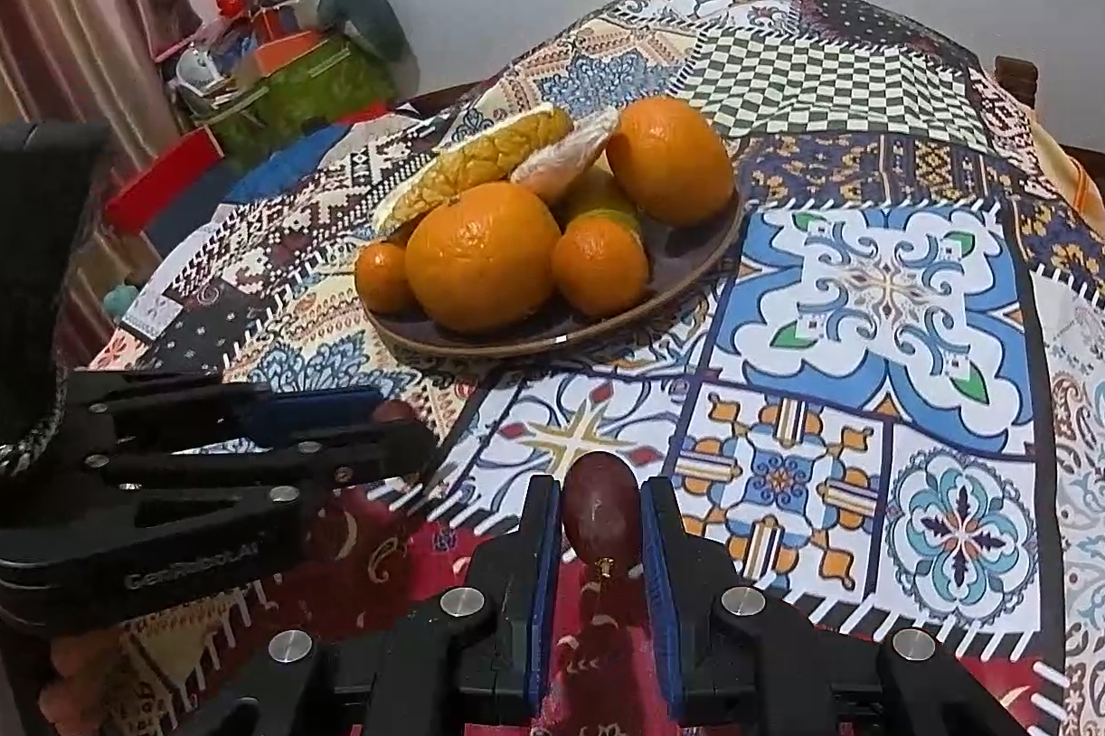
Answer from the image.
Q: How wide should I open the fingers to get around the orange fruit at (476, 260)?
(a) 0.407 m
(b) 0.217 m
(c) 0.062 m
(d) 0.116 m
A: c
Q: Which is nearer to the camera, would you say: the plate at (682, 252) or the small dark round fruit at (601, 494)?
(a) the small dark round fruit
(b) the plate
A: a
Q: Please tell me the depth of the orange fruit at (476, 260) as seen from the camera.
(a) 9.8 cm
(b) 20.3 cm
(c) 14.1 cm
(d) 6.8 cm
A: b
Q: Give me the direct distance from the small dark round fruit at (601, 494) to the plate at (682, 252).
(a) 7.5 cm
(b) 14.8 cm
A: b
